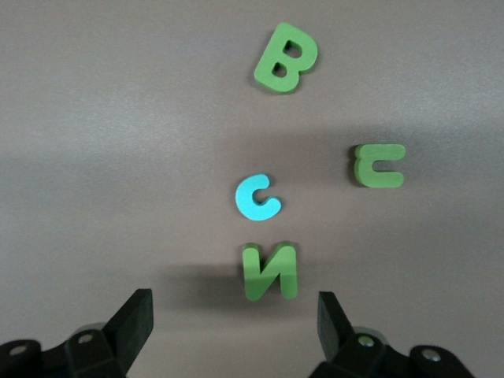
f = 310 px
> Up or down relative to the camera picture to get the arm pointing at the small green letter at column 286, row 35?
To face the small green letter at column 286, row 35 head-on, the arm should shift in its camera frame up.
> Should the TCP slide left or right to align with the small green letter at column 286, row 35?
Relative to my fingers, the small green letter at column 286, row 35 is on my right.
